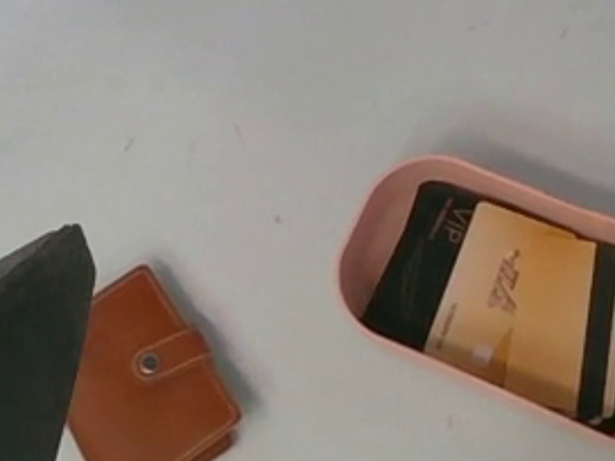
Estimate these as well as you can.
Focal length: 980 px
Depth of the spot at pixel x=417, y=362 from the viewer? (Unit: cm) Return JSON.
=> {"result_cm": 50.7}
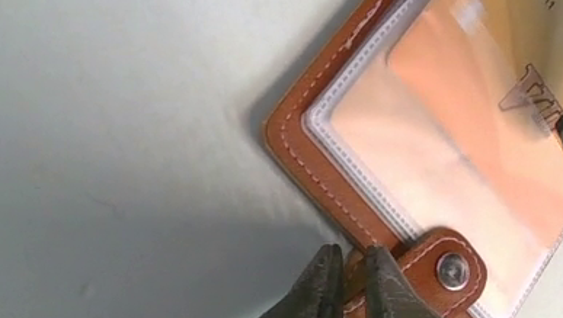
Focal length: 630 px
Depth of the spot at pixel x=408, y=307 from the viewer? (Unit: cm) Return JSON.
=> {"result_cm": 10.0}
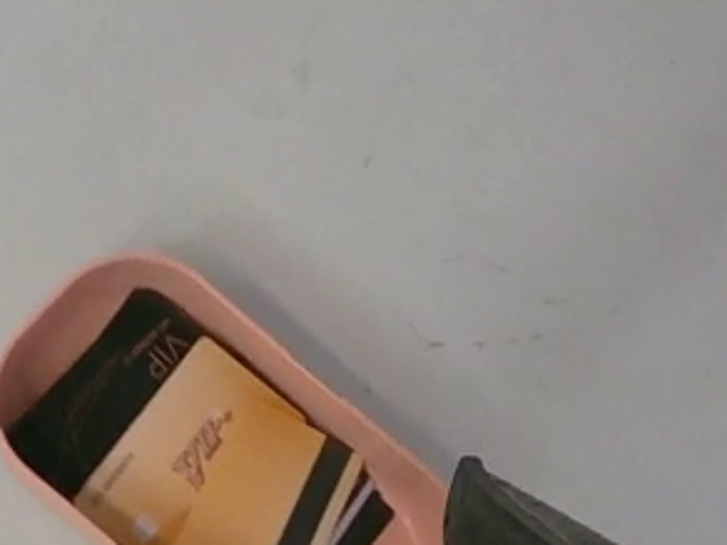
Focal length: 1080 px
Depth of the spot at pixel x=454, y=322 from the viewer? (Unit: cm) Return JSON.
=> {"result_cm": 48.2}
